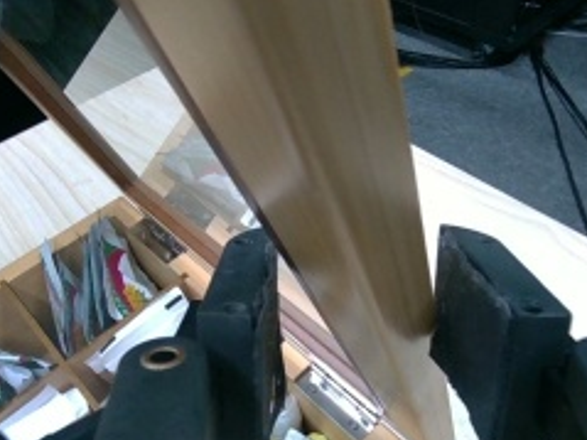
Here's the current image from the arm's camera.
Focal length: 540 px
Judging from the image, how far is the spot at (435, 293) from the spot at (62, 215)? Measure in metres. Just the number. 0.38
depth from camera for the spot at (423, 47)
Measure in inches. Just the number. 67
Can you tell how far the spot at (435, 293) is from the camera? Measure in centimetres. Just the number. 11
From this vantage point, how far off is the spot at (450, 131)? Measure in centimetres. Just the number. 144
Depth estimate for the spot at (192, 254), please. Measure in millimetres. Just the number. 287
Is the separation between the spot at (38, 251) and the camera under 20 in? yes
